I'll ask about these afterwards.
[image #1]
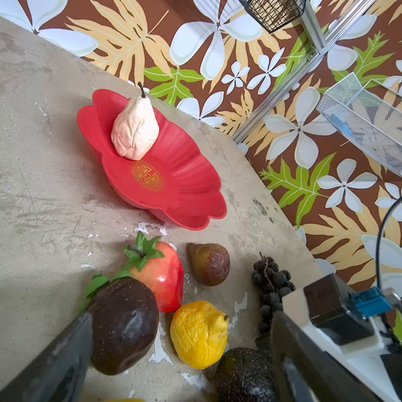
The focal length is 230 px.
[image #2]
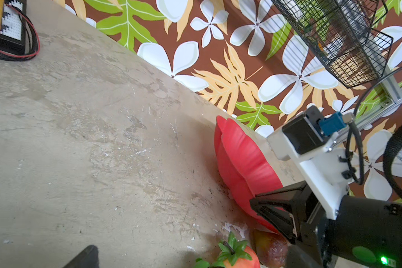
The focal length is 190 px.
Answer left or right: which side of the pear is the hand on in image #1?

right

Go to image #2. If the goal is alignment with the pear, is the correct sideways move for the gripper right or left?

right

